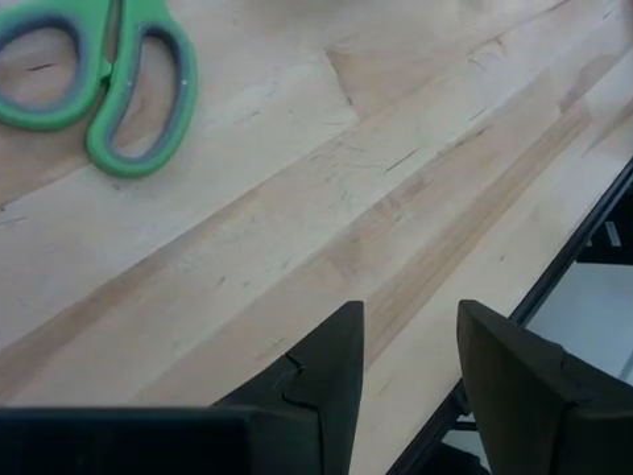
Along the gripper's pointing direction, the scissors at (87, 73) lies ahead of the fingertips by 8.4 centimetres.
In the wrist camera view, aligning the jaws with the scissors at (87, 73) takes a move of 12.5 centimetres left and 6.1 centimetres up.
